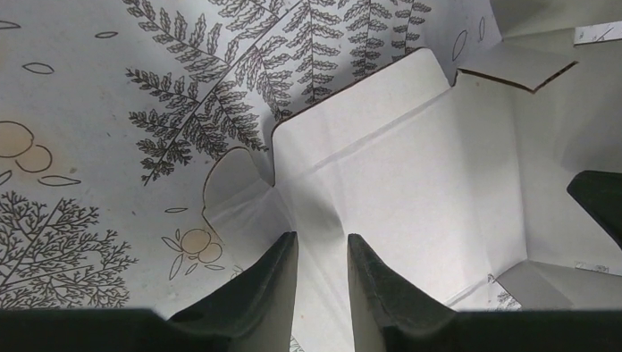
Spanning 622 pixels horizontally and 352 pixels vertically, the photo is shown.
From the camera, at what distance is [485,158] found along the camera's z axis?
18.0 centimetres

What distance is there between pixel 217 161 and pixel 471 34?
0.115m

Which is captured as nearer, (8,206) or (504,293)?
(8,206)

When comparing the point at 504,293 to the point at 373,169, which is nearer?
the point at 373,169

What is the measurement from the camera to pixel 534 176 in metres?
0.188

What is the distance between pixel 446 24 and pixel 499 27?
0.030m

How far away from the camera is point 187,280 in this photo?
0.456 ft

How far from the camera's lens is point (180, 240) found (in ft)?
0.436

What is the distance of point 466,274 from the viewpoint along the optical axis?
0.660 feet

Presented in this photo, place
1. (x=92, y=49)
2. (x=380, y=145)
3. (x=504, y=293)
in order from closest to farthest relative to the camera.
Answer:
(x=92, y=49) → (x=380, y=145) → (x=504, y=293)

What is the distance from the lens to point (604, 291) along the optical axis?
0.182m

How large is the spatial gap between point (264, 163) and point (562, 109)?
0.130m

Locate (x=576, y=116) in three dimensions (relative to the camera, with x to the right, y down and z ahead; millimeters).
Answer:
(113, -25, 158)

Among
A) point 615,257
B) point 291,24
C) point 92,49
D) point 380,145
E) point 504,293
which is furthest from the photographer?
point 504,293

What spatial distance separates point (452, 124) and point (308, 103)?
0.069m

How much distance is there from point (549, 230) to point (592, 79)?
0.282ft

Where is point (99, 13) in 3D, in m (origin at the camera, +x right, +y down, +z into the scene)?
(-0.054, -0.042, 0.102)

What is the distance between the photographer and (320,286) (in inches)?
6.51

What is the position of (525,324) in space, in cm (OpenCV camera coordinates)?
(1.9, 1.3, 3.2)

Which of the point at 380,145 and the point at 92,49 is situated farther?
the point at 380,145

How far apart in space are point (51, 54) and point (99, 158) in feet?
0.096

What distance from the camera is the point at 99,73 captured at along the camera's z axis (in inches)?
4.19

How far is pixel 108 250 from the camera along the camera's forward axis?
4.85 inches
